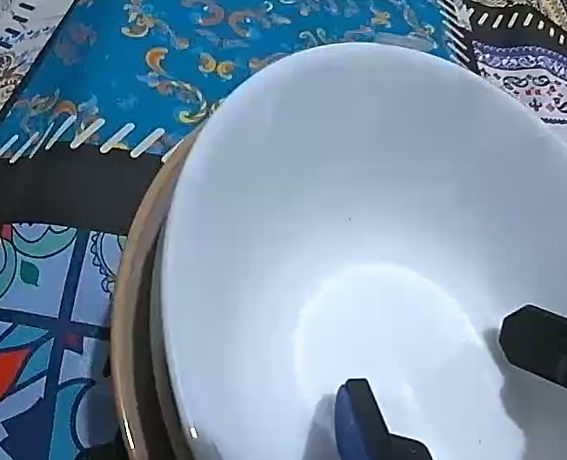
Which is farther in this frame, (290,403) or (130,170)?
(130,170)

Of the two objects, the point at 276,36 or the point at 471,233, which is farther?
the point at 276,36

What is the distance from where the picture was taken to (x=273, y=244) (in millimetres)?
129

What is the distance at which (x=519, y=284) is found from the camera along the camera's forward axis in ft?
0.51

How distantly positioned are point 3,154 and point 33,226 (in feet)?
0.14

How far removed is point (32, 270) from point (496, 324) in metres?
0.14

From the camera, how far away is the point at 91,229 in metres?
0.15

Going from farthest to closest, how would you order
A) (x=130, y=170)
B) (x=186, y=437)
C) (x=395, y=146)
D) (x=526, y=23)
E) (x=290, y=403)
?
(x=526, y=23)
(x=130, y=170)
(x=395, y=146)
(x=290, y=403)
(x=186, y=437)

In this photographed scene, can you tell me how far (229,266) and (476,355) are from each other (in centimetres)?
8.6

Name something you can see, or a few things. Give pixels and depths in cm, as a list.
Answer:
- white bowl (393, 258): 15.5 cm

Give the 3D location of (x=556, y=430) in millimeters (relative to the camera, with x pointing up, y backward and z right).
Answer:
(-58, -136, 82)

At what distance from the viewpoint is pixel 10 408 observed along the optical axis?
12.5cm

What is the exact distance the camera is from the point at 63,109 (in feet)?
0.56

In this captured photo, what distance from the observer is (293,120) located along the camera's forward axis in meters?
0.12

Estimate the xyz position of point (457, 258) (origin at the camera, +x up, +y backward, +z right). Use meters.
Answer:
(-0.008, -0.159, 0.054)

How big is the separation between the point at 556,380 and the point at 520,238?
0.04 m

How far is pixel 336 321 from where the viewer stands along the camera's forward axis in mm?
140

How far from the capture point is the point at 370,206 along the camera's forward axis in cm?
14.9
